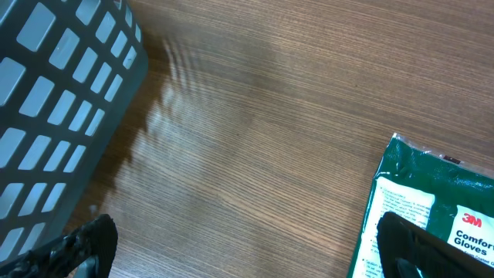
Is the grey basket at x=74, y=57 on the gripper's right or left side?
Left.
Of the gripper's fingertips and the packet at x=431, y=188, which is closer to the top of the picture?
The packet at x=431, y=188.
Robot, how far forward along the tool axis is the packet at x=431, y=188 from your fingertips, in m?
Approx. 0.120 m.
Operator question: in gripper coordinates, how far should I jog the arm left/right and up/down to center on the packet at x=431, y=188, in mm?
Right 173 mm / down 72 mm.
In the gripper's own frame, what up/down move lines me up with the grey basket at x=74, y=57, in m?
Up 0.046 m.
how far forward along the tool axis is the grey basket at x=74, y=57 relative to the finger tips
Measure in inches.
Approx. 4.6 in.
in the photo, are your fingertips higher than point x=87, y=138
No.
